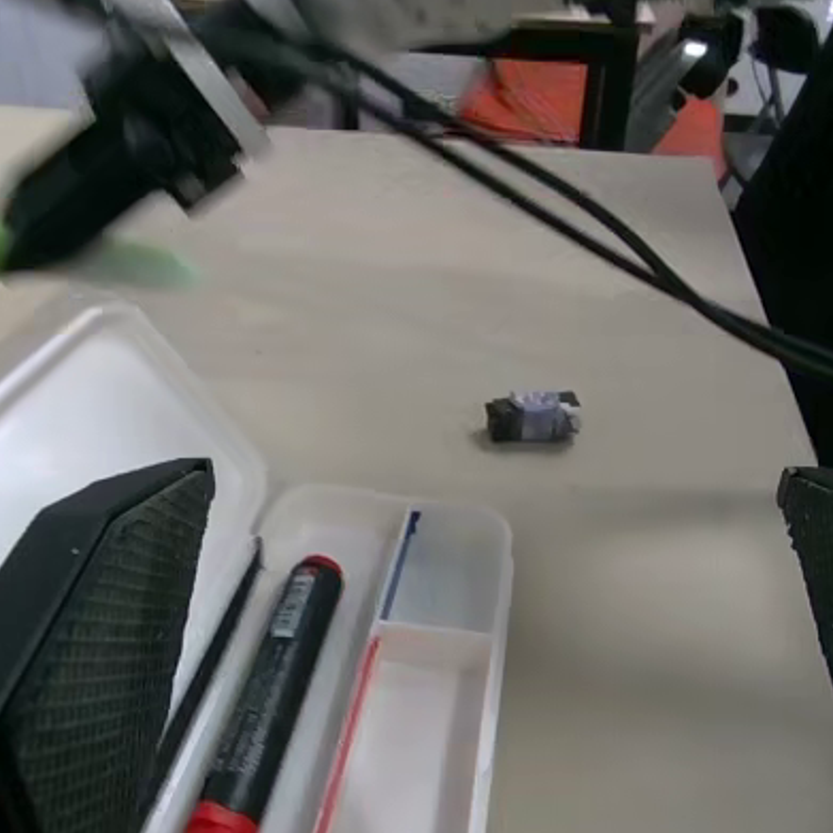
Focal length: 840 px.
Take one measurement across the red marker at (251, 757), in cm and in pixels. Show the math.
Physical size ≈ 1.7 cm
Edge pixels: (220, 746), (280, 768)
Size in the image = √((280 − 220)² + (768 − 746)²) = 64 px
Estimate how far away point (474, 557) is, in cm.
30.3
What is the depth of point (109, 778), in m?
0.070
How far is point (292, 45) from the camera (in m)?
0.284
